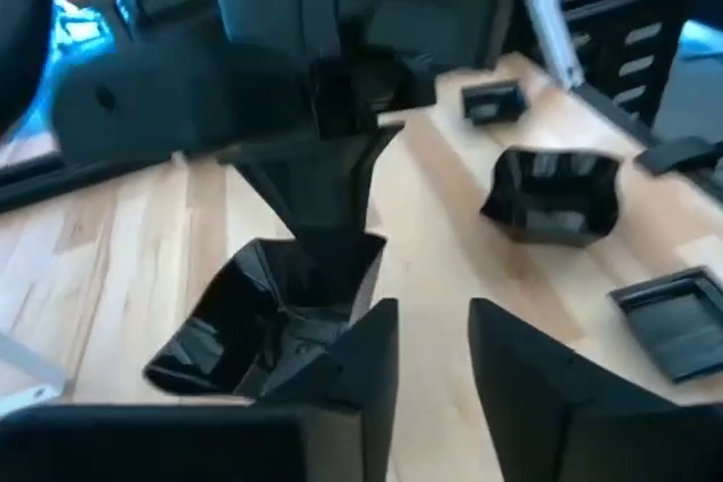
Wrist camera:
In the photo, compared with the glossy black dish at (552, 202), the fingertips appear lower.
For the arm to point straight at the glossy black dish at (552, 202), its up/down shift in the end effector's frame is 2.9 centimeters down.
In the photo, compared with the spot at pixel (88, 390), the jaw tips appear higher.
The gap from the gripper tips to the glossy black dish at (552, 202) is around 26.0 centimeters.
